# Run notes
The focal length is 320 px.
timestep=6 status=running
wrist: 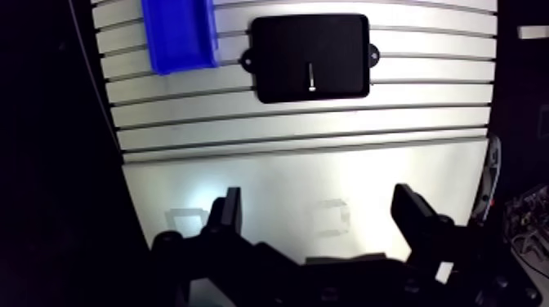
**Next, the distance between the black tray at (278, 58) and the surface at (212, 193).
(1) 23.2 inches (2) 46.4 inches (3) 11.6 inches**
3

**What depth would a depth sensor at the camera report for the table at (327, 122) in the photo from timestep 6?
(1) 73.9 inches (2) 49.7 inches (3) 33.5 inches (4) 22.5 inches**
4

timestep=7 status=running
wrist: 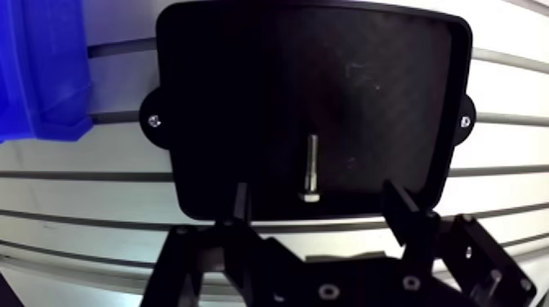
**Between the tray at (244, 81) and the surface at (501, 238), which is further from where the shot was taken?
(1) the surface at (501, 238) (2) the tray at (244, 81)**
1

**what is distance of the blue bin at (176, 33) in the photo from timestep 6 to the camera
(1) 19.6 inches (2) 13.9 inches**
1

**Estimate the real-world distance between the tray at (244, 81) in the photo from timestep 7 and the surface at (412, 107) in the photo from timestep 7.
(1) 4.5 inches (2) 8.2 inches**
1

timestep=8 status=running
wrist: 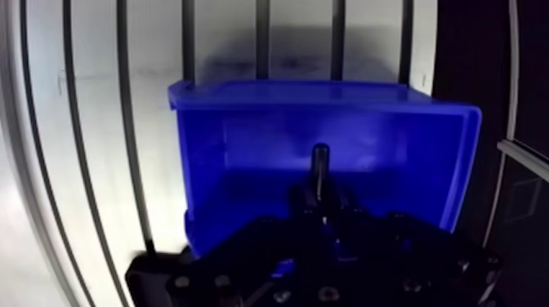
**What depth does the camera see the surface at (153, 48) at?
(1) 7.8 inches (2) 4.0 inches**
1

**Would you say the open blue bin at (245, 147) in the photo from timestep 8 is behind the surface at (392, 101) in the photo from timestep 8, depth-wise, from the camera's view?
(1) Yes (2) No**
1

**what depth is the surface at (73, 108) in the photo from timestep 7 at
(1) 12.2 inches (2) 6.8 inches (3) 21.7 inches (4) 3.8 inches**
2

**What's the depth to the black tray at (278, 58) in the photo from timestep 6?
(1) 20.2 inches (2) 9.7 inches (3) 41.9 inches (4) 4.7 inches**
1

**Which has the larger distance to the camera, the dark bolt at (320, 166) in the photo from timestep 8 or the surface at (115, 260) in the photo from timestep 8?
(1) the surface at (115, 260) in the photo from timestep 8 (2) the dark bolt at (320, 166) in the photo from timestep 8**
1

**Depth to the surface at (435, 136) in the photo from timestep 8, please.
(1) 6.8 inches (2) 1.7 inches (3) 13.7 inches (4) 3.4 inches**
1

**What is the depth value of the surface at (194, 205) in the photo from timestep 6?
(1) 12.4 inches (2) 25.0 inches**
2

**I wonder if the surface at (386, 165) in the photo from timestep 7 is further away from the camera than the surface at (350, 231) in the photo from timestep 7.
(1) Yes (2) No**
2

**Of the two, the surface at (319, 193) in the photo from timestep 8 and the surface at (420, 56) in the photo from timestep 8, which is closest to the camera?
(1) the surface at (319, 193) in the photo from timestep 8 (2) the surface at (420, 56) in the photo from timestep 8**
1

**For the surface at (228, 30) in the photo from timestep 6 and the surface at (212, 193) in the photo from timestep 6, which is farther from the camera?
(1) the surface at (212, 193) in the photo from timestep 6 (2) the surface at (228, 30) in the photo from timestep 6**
1

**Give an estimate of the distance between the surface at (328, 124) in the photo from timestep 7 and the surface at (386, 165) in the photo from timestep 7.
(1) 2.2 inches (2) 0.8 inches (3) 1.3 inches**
1

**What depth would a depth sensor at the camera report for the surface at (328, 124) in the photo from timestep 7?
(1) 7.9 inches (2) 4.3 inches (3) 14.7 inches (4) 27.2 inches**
1

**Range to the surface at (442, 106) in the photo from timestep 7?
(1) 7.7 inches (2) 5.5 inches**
1

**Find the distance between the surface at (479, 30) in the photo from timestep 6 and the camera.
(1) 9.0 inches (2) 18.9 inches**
2

